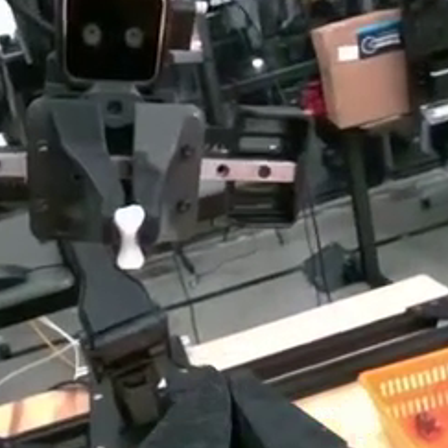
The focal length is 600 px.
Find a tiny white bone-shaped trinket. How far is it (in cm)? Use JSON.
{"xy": [124, 235], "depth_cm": 20.7}
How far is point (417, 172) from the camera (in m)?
3.688
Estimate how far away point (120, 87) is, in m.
0.280
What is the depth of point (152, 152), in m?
0.243
